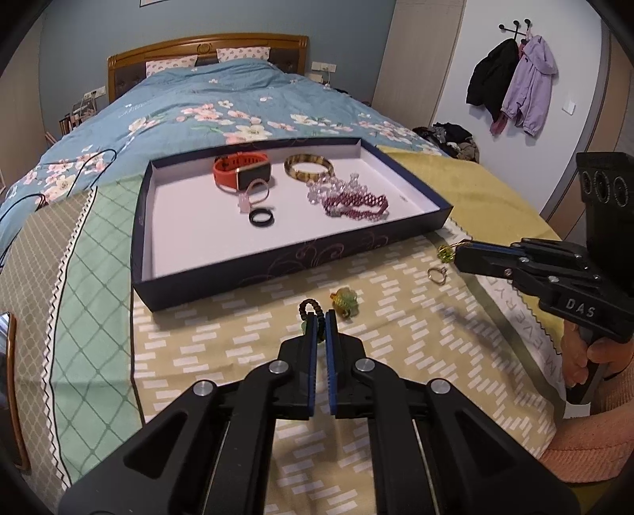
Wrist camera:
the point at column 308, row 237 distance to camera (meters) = 0.21
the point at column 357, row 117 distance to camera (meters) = 0.92
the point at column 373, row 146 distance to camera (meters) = 0.33
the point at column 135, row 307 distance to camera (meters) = 0.13
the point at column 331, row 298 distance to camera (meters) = 0.16
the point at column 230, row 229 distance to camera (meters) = 0.20
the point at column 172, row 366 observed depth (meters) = 0.12
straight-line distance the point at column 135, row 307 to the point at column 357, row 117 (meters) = 1.05
